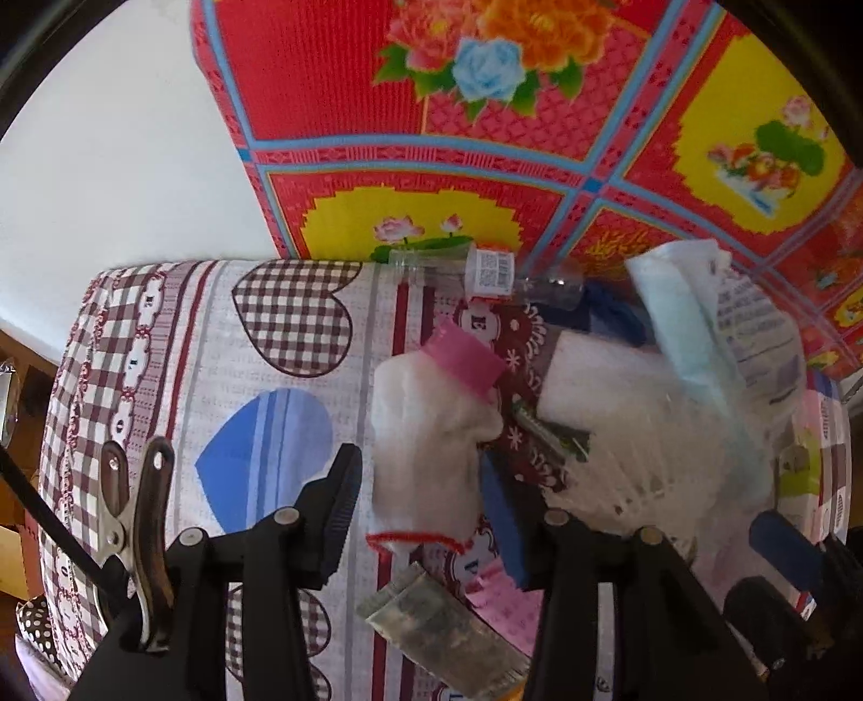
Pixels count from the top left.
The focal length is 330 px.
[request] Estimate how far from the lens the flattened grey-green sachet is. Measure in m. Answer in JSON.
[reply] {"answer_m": 0.110}
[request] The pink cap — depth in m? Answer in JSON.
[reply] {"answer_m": 0.122}
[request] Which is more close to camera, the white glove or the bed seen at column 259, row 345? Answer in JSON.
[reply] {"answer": "white glove"}
